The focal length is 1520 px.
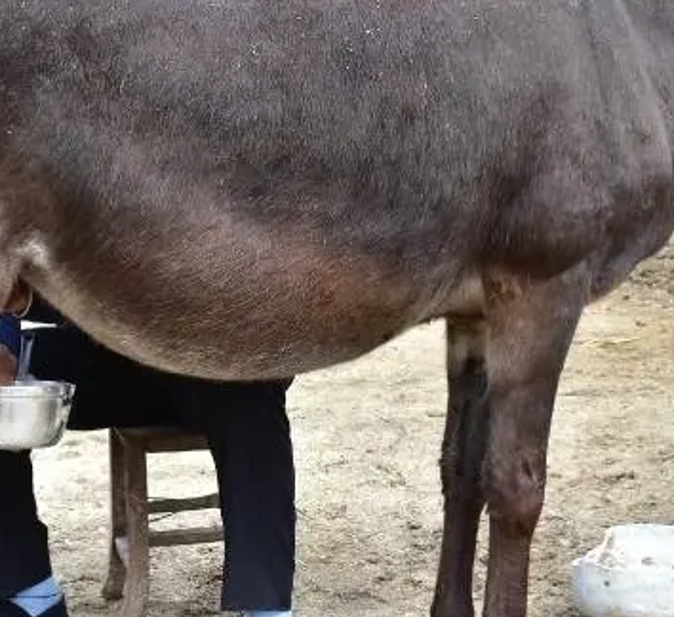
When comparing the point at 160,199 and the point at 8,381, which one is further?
the point at 8,381

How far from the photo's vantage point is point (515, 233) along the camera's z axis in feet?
11.0

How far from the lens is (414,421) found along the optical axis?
614cm

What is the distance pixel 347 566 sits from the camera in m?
4.65

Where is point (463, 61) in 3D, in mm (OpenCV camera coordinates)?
(275, -537, 3313)

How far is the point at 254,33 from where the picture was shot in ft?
10.4

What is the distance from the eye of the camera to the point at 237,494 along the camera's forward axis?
3.76 m

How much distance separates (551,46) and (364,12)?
16.9 inches

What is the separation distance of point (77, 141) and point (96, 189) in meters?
0.10

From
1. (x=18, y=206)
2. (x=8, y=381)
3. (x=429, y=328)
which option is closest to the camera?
(x=18, y=206)

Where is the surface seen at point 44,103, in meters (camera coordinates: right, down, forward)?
(-0.58, -0.40, 3.00)

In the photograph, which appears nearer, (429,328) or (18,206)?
(18,206)

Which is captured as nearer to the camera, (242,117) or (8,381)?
(242,117)

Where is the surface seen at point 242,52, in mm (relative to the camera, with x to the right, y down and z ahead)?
(-195, -529, 3136)

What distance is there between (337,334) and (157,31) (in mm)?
781

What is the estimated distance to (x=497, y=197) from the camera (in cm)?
334

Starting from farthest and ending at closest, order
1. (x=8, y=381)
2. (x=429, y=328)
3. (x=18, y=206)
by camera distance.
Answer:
(x=429, y=328), (x=8, y=381), (x=18, y=206)

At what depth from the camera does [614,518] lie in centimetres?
499

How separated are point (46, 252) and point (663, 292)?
5903 mm

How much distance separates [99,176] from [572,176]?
1.04m

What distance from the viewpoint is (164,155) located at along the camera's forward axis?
3077 mm

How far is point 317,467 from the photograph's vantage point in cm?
562

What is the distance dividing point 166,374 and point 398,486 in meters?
1.66
